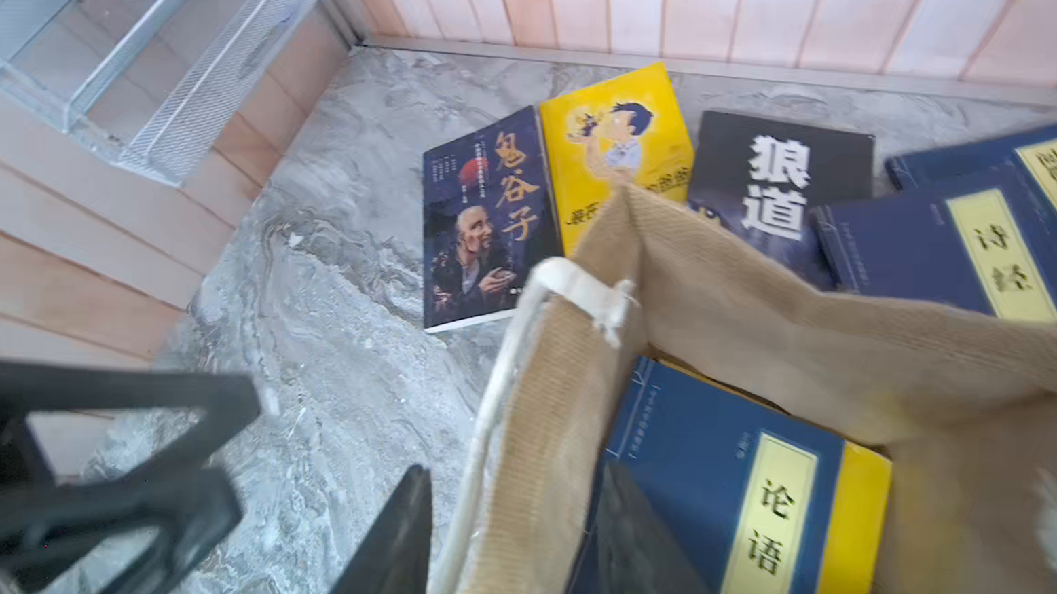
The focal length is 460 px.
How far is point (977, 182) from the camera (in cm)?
34.5
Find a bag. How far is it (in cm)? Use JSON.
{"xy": [999, 410], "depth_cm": 19.8}
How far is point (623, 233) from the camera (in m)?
0.21
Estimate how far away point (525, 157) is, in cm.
49.7
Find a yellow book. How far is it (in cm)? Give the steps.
Pixel: (614, 127)
Edge pixels: (552, 179), (687, 133)
Size in the image = √((687 − 552)² + (179 − 133)²) = 143 px
Actual size ≈ 14.5 cm
Depth = focal length × actual size ÷ size in the image = 460 × 14.5 ÷ 143 = 46.6 cm
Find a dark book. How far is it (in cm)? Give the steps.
Pixel: (487, 197)
Edge pixels: (423, 228), (554, 209)
Size in the image = √((554 − 423)² + (228 − 209)²) = 132 px
Actual size ≈ 14.8 cm
Depth = focal length × actual size ÷ size in the image = 460 × 14.8 ÷ 132 = 51.6 cm
